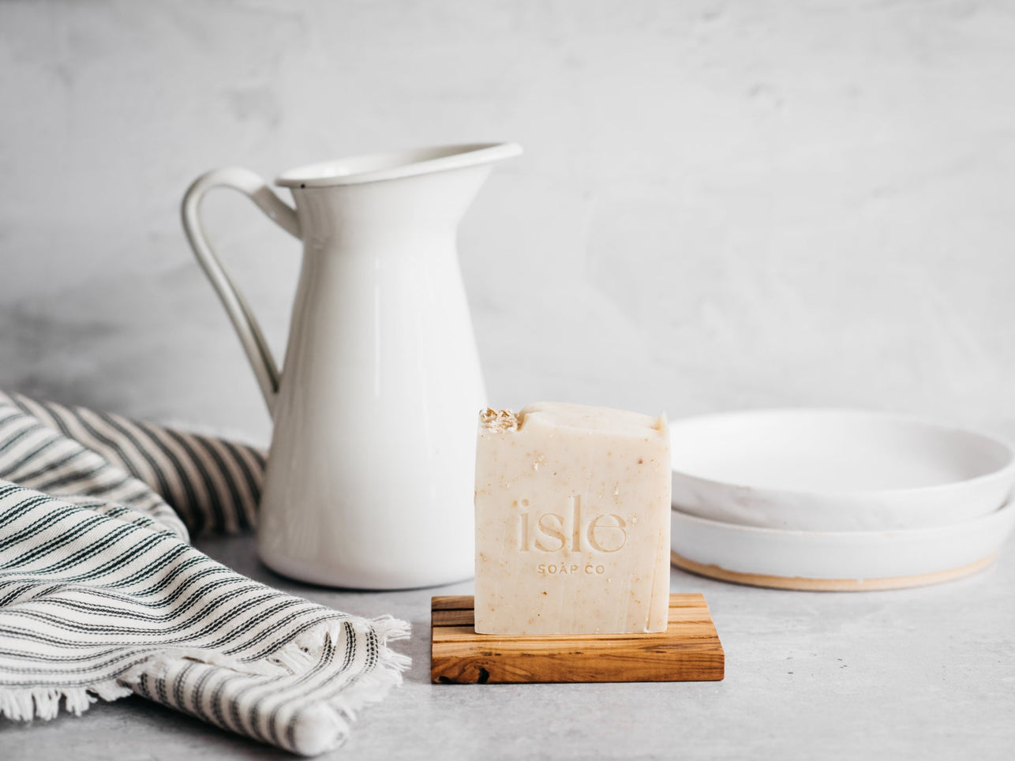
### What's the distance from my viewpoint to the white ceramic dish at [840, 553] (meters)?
0.738

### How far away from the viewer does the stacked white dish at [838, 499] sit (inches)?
28.6

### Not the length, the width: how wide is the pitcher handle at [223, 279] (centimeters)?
4.9

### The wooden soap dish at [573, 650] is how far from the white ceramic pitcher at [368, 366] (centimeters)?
17.0

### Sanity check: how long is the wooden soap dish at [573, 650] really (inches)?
4.7

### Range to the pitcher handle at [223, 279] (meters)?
0.770

